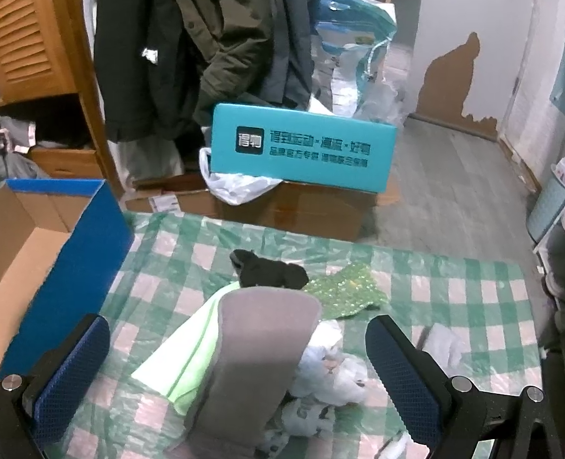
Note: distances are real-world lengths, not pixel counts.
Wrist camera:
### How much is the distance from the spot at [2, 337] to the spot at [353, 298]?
46.4 cm

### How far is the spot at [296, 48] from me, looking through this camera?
46.5 cm

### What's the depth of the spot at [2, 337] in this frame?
26.7 cm

